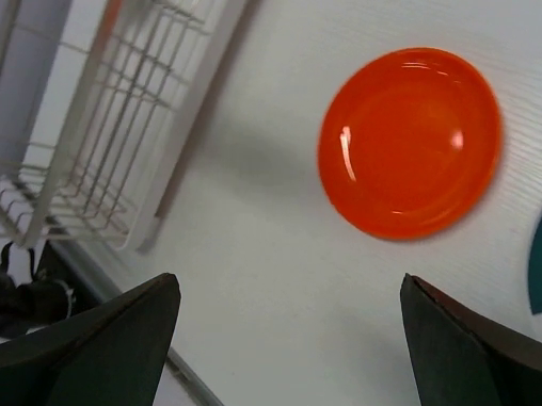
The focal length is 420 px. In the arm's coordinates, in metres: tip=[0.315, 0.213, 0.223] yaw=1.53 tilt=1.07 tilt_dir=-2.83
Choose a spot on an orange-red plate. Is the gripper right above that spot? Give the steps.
Orange-red plate: at (410, 140)
Going straight down, the gripper lands at: (441, 276)
Gap right in the picture ≈ -0.021 m
Gap up in the picture ≈ 0.110 m
Picture right, in the arm's axes = (cos(yaw), sin(yaw)) = (cos(1.53), sin(1.53)) = (0.041, 0.999)
Picture up, in the arm's axes = (-sin(yaw), cos(yaw)) = (-0.999, 0.041)
Move = gap right × picture right + gap up × picture up = -0.021 × (0.041, 0.999) + 0.110 × (-0.999, 0.041) = (-0.111, -0.016) m
New position = tip + move = (0.315, 0.213) + (-0.111, -0.016) = (0.204, 0.197) m
Distance to move = √((-0.111)² + (-0.016)²) = 0.112 m
Lined up (within 0.02 m)? 0.112 ≥ 0.02, so no
